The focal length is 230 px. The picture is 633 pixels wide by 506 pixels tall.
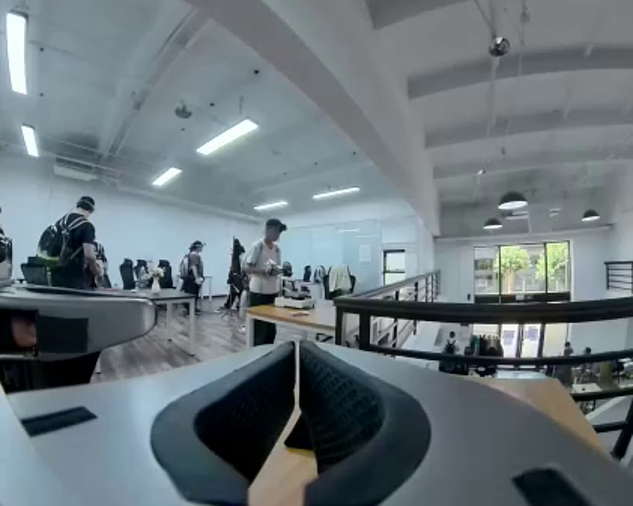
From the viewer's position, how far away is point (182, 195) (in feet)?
17.358

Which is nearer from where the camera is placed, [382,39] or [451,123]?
[382,39]

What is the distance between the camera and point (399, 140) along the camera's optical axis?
221.4 cm

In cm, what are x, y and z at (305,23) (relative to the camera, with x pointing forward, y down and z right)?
(80.1, -112.9, -2.9)

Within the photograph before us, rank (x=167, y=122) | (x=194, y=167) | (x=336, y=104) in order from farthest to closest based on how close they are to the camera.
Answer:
(x=194, y=167) → (x=167, y=122) → (x=336, y=104)

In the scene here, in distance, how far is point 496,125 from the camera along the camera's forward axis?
331.9 cm

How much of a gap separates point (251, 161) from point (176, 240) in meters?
2.920

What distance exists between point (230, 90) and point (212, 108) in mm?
554

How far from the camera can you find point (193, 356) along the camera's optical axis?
2.447m

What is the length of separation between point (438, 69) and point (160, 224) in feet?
21.671

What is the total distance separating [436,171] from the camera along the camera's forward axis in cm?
509.4

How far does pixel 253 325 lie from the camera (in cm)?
204.8

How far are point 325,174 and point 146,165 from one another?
15.018 ft

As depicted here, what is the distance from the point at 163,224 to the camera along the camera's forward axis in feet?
16.721

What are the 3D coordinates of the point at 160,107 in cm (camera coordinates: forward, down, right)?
(273.2, -232.9, -250.6)

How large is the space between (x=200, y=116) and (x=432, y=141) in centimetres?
439.8

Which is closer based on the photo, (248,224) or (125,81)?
(125,81)

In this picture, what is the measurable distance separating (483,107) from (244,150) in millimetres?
4763

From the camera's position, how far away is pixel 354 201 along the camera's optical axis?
607.8 cm

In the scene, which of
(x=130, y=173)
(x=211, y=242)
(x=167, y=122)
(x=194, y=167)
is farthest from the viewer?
(x=211, y=242)

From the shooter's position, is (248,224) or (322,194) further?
(248,224)

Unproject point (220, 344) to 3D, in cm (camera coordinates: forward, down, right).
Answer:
(296.4, 132.4, -133.9)

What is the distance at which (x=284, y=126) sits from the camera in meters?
3.792
